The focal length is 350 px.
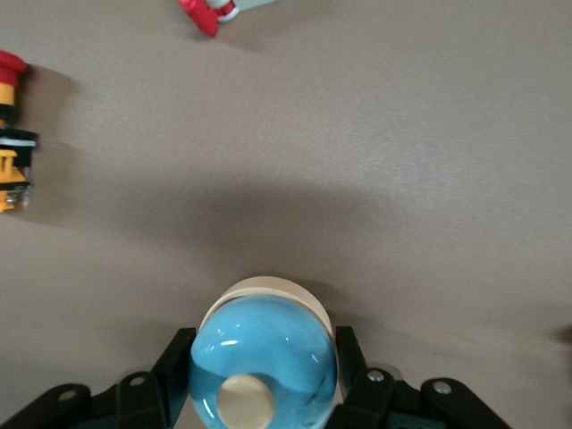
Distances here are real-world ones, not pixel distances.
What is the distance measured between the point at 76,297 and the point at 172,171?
0.09 meters

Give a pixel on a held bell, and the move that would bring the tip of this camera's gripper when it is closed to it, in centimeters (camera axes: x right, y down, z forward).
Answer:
(262, 361), offset (0.2, -1.0, -4.6)

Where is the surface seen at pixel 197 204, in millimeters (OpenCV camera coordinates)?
(-45, -6, 172)

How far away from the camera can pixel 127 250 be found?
0.18 meters

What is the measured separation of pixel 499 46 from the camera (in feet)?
0.50

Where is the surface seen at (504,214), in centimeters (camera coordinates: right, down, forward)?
(9.9, 0.0, 15.7)

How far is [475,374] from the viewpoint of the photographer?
6.45 inches

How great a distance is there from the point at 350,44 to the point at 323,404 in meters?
0.15

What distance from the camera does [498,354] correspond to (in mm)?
162

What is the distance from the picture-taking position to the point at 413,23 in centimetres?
15.5

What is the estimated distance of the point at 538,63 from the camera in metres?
0.15

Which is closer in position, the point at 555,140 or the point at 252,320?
the point at 252,320

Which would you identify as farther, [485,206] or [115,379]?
[115,379]

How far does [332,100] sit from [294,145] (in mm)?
27

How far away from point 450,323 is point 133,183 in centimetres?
17.0

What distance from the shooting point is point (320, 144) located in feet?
0.54

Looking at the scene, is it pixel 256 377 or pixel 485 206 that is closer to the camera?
pixel 256 377

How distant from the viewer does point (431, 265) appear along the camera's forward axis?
0.16 metres
